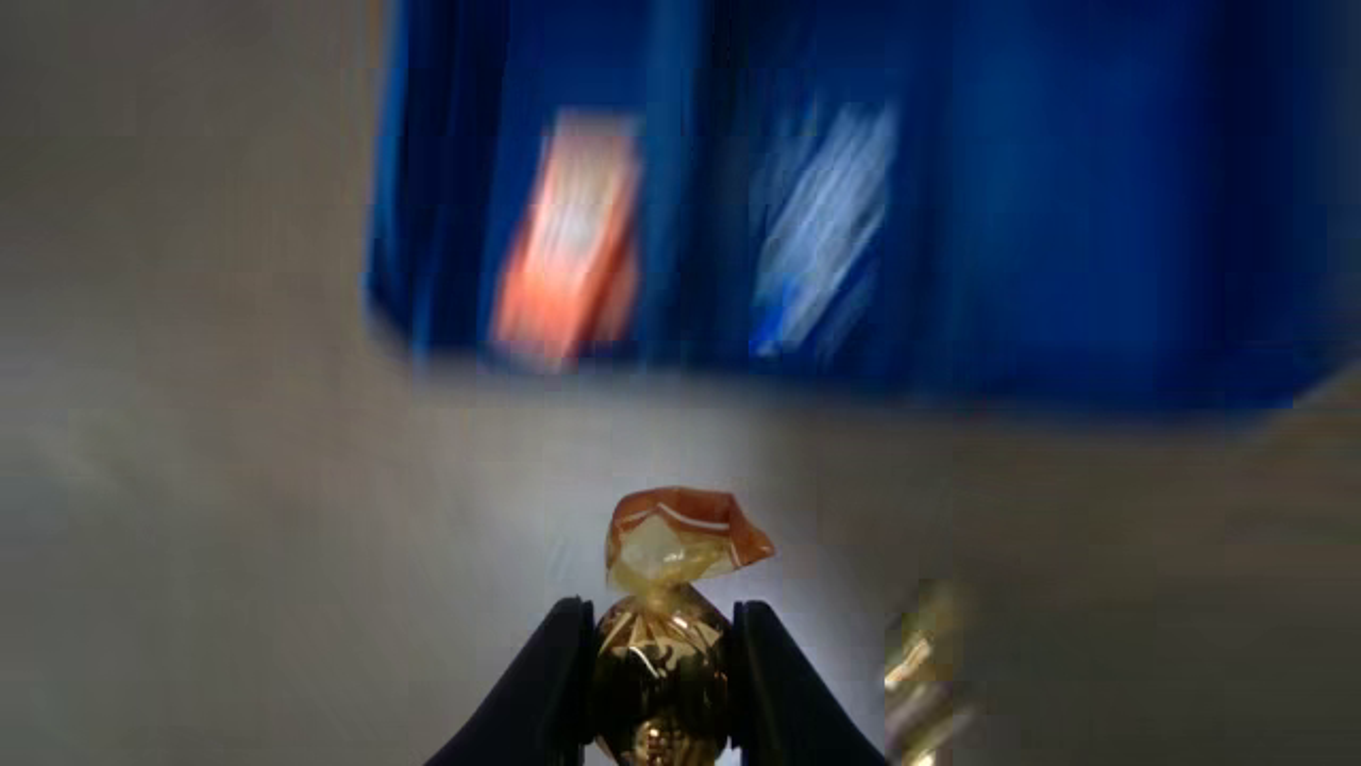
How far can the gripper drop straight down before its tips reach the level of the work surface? 19.2 cm
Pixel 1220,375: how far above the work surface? 2.3 cm
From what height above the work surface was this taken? 29.3 cm
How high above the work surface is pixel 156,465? 0.0 cm
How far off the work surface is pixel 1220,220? 3.0 cm
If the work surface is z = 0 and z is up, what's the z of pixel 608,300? 4.0 cm
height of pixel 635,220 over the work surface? 4.4 cm
